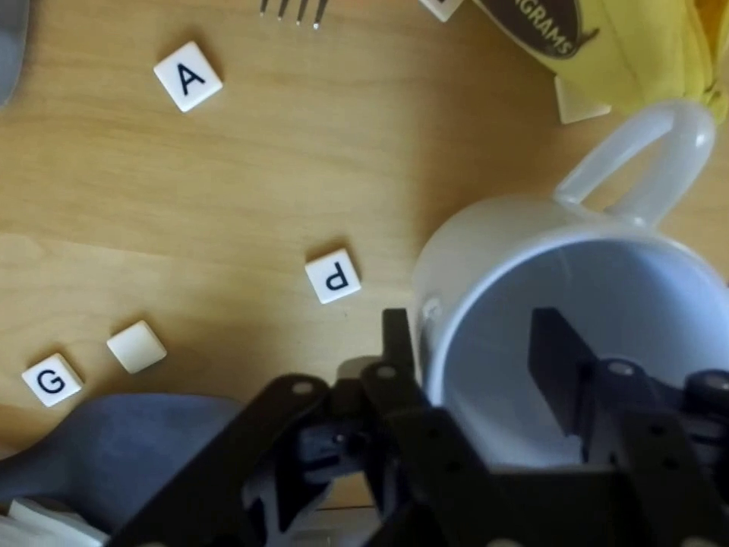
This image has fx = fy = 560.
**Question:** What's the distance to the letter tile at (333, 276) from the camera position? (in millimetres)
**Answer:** 233 millimetres

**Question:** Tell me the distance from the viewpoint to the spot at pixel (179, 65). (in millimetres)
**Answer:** 209 millimetres

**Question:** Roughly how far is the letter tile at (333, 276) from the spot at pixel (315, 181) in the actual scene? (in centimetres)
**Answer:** 3.9 centimetres

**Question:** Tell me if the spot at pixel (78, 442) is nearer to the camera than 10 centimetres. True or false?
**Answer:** False

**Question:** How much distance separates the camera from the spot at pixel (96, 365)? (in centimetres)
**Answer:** 24.7 centimetres

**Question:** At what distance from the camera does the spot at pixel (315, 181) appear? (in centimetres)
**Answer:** 22.4 centimetres

